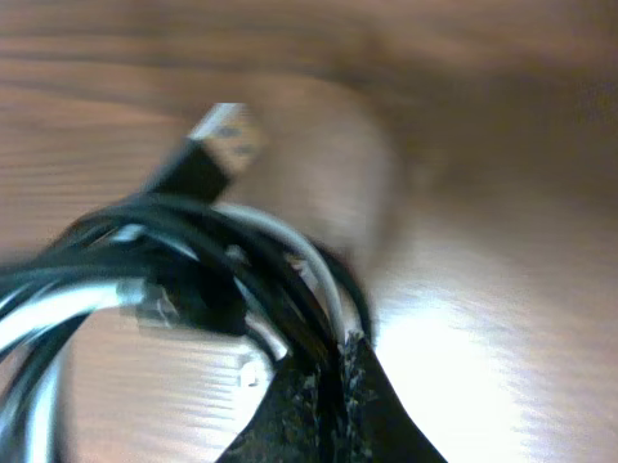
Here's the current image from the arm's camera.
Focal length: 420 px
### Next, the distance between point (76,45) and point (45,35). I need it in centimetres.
1.8 centimetres.

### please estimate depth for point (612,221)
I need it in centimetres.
13.4 centimetres.

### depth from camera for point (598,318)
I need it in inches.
5.4 inches.

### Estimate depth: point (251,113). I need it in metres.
0.167 metres.

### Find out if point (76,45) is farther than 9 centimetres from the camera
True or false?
True.

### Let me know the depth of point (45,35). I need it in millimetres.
193 millimetres.

